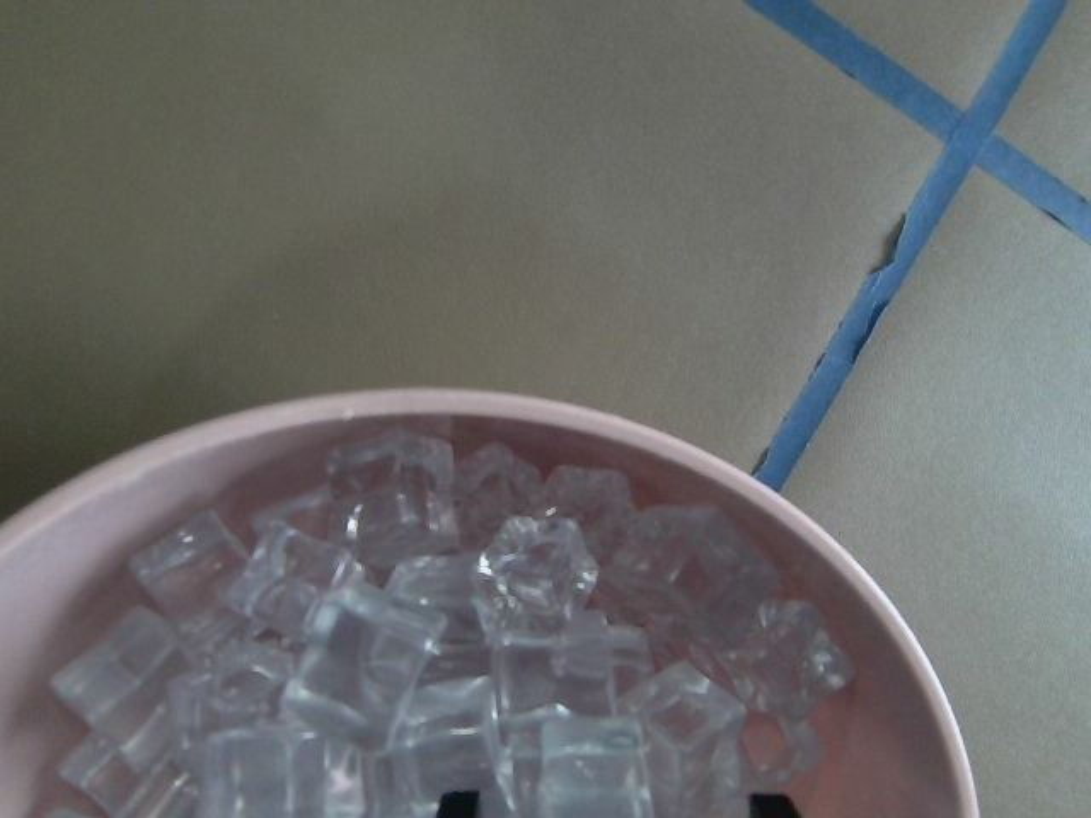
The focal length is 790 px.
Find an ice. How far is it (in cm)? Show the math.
Pixel: (536, 575)
Edges: (475, 580), (595, 567)
Span in the image = sqrt((595 - 475)^2 + (580 - 567)^2) = 121 px
Physical span ≈ 2.5 cm
Depth = focal length * physical span / span in the image = 790 * 2.5 / 121 = 16.3 cm
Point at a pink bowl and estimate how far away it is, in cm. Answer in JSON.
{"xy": [895, 762], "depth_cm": 15.4}
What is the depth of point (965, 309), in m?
0.234
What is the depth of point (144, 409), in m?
0.208
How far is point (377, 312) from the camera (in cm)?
21.2
